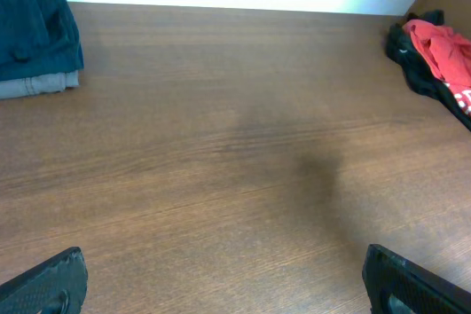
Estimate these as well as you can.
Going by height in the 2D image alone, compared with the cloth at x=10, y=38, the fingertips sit lower.
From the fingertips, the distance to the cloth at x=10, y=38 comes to 0.450 m.
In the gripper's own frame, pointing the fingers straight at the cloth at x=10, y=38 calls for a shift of 0.289 m left and 0.051 m up.
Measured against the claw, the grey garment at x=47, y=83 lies left.
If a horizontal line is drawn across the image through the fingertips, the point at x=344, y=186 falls above it.
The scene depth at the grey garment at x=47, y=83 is 0.403 m.
